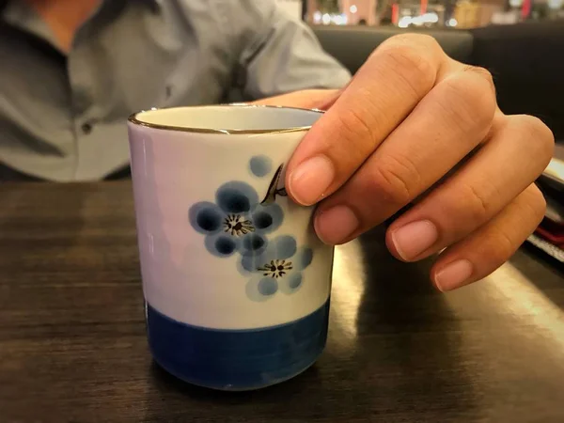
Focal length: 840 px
**Question:** How far off is the ceramic cup from whoever took this picture (cm)? Answer in a sentence.
**Answer:** Looking through the camera, the ceramic cup is about 27.6 cm away.

**Question:** Depth estimate for pixel (173, 354), please. (Unit: cm) Answer in a sentence.
**Answer:** Along the camera's viewing axis, pixel (173, 354) is 29.3 cm out.

**Question:** what depth is pixel (179, 362) at
(Unit: cm) Answer in a sentence.
**Answer:** The camera depth at pixel (179, 362) is 29.2 cm.

**Question:** What's the range from the camera to pixel (90, 322) (cm)? Answer in a sentence.
**Answer:** The camera depth at pixel (90, 322) is 33.7 cm.

**Question:** At what distance from the camera does pixel (395, 168) appear (cm)? Answer in a sentence.
**Answer:** The distance from the camera to pixel (395, 168) is 29.7 cm.

**Question:** In the actual world, pixel (90, 322) is how far from the ceramic cup @ (227, 246) (cm)? Answer in a sentence.
**Answer:** Measured point to point, pixel (90, 322) and the ceramic cup @ (227, 246) are 9.0 cm apart.

